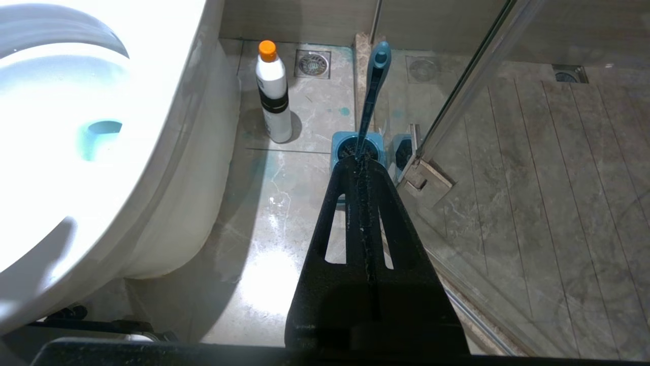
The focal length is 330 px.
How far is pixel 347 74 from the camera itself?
3.024ft

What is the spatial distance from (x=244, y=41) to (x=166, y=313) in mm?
743

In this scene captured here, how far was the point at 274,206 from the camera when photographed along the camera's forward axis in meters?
0.75

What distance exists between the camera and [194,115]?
1.498 feet

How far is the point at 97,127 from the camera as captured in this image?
54.5 cm

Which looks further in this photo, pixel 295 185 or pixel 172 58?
pixel 295 185

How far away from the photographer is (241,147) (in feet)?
2.65

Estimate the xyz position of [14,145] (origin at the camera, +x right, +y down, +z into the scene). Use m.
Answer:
(-0.466, -0.055, 0.470)

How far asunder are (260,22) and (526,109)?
799 millimetres

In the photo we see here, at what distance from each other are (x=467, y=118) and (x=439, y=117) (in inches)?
1.33

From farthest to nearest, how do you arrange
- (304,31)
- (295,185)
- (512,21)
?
(304,31), (295,185), (512,21)

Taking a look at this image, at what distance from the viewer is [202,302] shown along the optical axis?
2.157 feet

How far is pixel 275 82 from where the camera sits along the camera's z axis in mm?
628

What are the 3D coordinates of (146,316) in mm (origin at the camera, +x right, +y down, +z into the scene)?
(-368, 270, 641)

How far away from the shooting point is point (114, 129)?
1.808ft

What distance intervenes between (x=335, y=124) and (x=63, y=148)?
566 millimetres

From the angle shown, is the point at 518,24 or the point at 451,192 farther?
the point at 451,192
